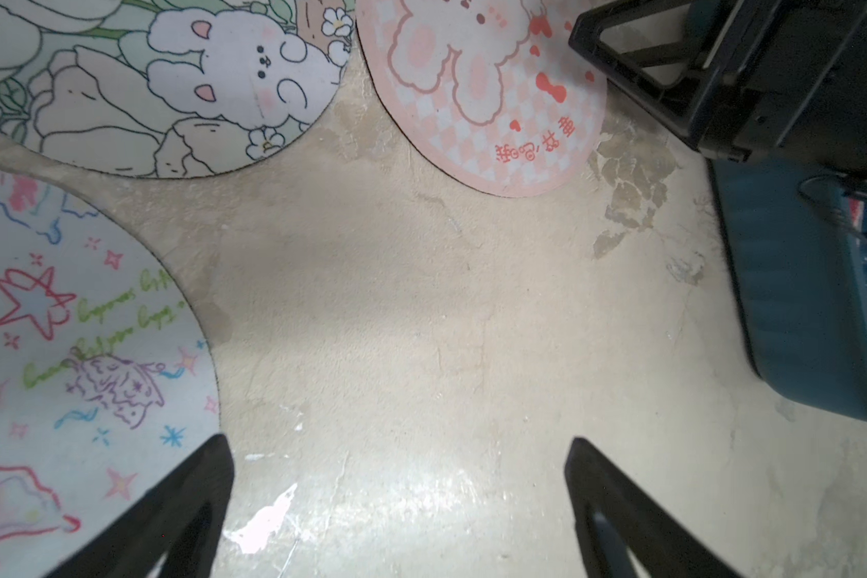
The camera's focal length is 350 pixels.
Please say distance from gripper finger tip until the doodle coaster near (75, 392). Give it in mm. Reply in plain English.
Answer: 125 millimeters from the fingertips.
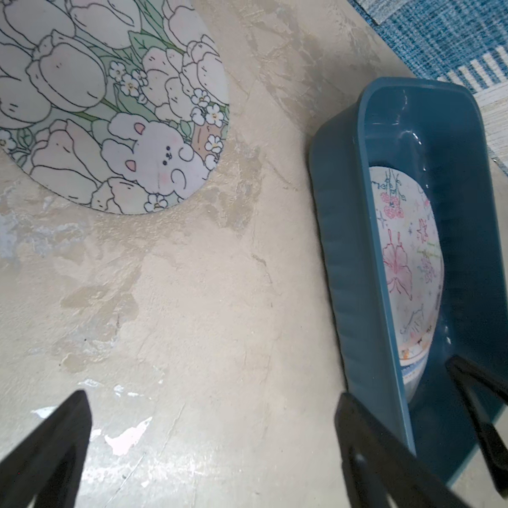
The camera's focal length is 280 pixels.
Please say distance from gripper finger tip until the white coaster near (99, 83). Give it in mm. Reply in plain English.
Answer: 196 millimeters from the fingertips.
